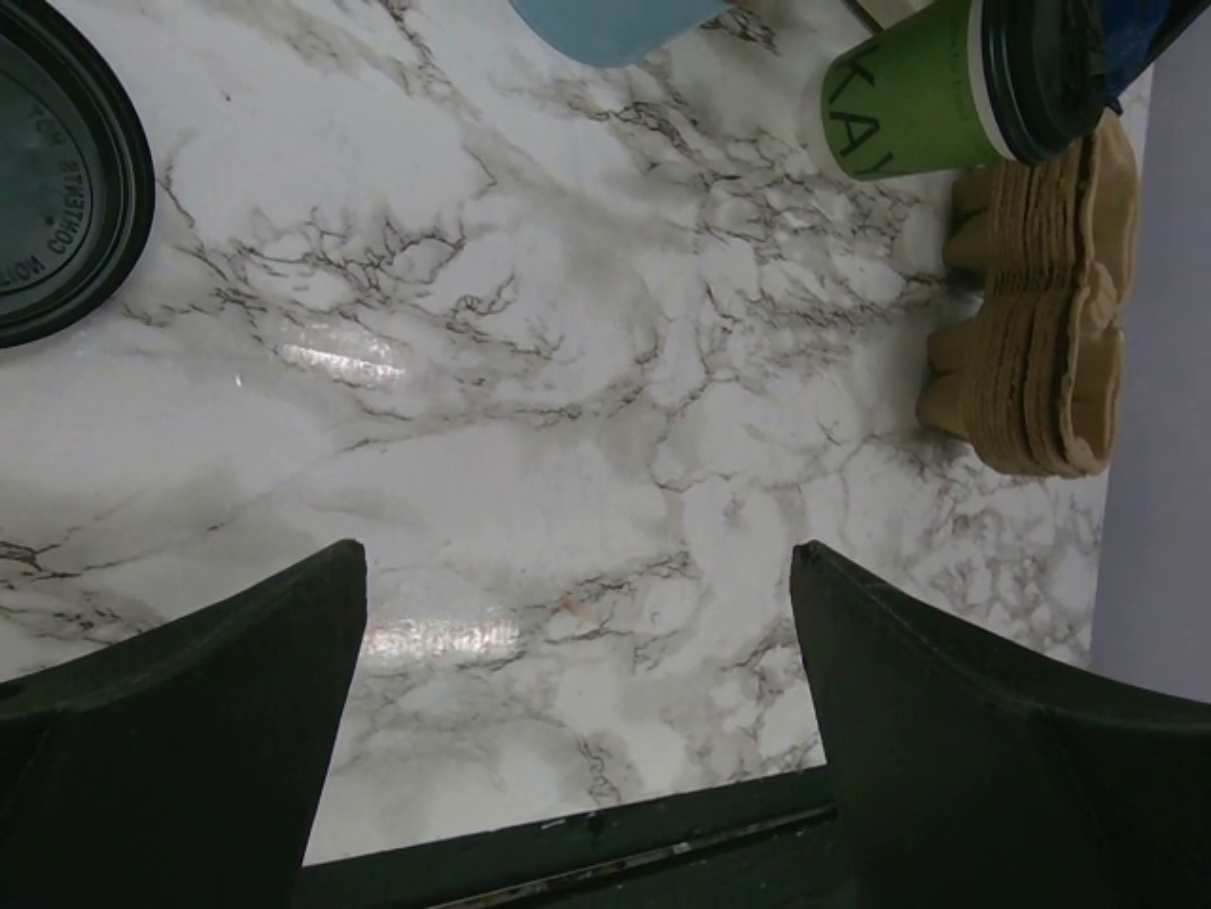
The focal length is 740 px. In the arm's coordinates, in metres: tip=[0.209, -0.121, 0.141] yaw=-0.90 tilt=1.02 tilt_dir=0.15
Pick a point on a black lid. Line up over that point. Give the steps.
Black lid: pixel (78, 178)
Where the gripper would land: (346, 507)
Offset right in the picture ≈ -0.073 m
Offset up in the picture ≈ 0.093 m
Picture right, in the arm's axes = (cos(yaw), sin(yaw)) = (cos(-0.90), sin(-0.90)) = (0.622, -0.783)
Picture up, in the arm's axes = (-sin(yaw), cos(yaw)) = (0.783, 0.622)
Move = offset right * picture right + offset up * picture up = -0.073 * (0.622, -0.783) + 0.093 * (0.783, 0.622) = (0.027, 0.115) m
Goal = tip + move = (0.209, -0.121) + (0.027, 0.115) = (0.236, -0.006) m
Distance to move = sqrt(0.027^2 + 0.115^2) = 0.118 m
Lined up before moving (within 0.02 m)? 0.118 >= 0.02, so no
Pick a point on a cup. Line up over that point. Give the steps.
Cup: pixel (973, 84)
Where the gripper would land: (346, 507)
Offset right in the picture ≈ 0.234 m
Offset up in the picture ≈ 0.172 m
Picture right, in the arm's axes = (cos(yaw), sin(yaw)) = (cos(-0.90), sin(-0.90)) = (0.622, -0.783)
Picture up, in the arm's axes = (-sin(yaw), cos(yaw)) = (0.783, 0.622)
Move = offset right * picture right + offset up * picture up = 0.234 * (0.622, -0.783) + 0.172 * (0.783, 0.622) = (0.280, -0.076) m
Goal = tip + move = (0.209, -0.121) + (0.280, -0.076) = (0.489, -0.197) m
Distance to move = sqrt(0.280^2 + (-0.076)^2) = 0.290 m
Lined up before moving (within 0.02 m)? 0.290 >= 0.02, so no
